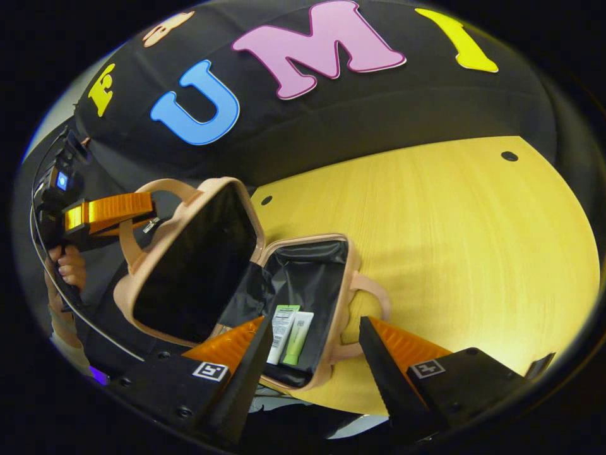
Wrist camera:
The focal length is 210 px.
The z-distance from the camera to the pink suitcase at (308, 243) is 41.4 centimeters.
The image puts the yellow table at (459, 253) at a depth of 28.3 centimeters.
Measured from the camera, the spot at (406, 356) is 7.5 centimeters away.
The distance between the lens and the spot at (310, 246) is 41.0 centimeters.
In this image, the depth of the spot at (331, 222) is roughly 51.9 centimeters.
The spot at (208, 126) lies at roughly 54.9 centimeters from the camera.
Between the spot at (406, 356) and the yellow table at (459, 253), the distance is 31.1 centimeters.
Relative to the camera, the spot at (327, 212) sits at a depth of 55.0 centimeters.
